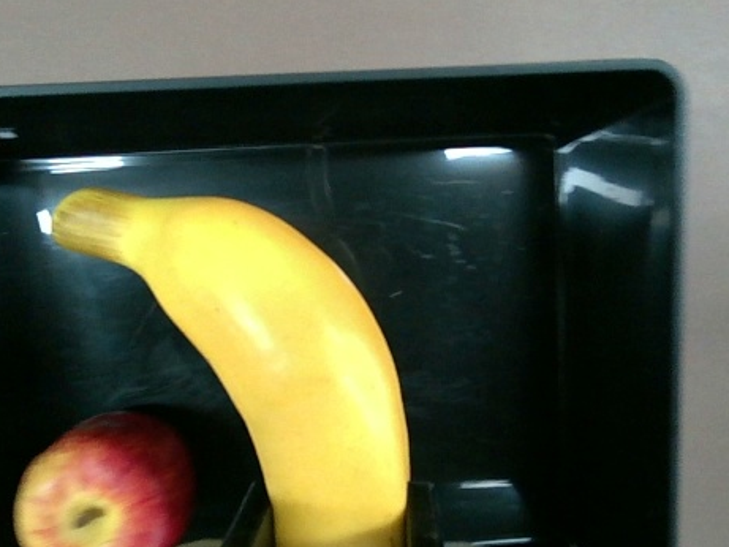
- What's the camera depth reading for the point at (630, 49)? (in inches) A rough figure will do.
- 12in
- So how far away from us is the point at (264, 158) in this picture? (in inches) A rough figure will do.
- 12in
- How far back from the lens is the point at (432, 256)? (in inches) A rough figure will do.
- 12in
